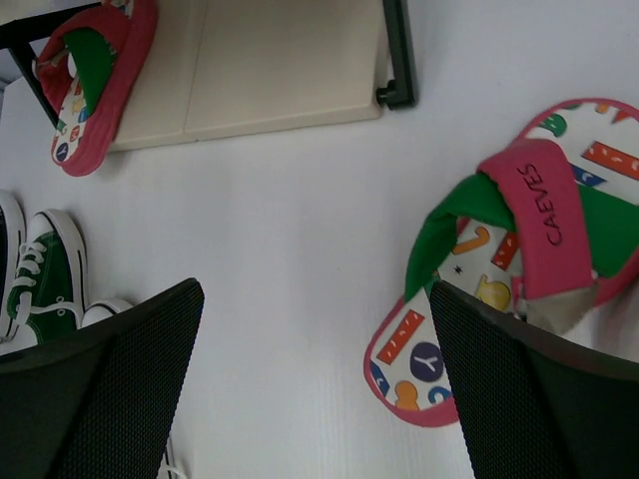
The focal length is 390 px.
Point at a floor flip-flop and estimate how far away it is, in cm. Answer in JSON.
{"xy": [544, 220], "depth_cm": 20.0}
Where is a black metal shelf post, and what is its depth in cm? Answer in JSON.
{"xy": [397, 94], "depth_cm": 32.4}
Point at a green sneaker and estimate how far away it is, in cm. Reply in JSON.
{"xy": [45, 303], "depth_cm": 46.6}
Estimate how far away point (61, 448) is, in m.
0.071
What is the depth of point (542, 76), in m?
0.294
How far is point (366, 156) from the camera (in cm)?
35.4
